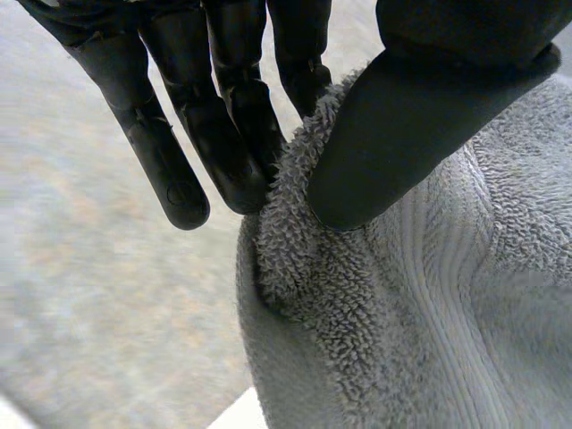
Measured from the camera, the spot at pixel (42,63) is 53.1cm away.
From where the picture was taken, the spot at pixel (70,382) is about 56.5cm away.
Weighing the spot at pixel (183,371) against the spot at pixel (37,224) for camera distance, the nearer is the spot at pixel (37,224).
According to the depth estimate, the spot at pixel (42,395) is 55.3cm from the camera.
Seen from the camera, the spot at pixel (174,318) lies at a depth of 61.6cm.
